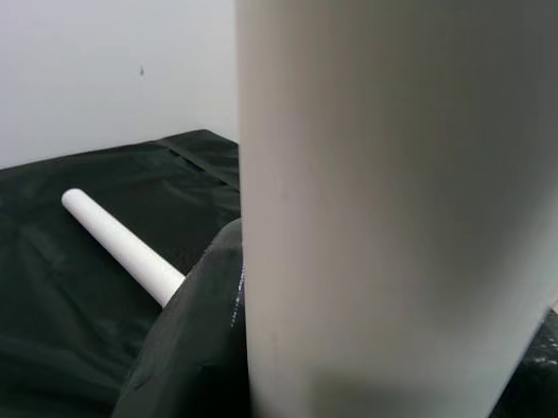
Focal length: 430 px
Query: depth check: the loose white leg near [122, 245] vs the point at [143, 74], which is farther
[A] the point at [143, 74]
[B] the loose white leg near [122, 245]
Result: A
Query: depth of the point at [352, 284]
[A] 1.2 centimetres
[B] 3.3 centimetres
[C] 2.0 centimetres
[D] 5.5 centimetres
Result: D
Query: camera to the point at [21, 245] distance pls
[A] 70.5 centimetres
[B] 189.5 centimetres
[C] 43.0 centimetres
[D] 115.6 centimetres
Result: C
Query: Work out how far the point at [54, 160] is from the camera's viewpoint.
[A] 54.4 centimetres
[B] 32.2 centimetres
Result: A
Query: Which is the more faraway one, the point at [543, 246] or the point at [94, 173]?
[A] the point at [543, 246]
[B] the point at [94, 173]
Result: B
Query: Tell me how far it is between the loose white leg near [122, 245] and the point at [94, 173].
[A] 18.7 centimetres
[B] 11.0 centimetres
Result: A
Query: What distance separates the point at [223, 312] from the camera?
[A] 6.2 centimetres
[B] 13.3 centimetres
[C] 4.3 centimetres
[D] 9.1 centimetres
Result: A
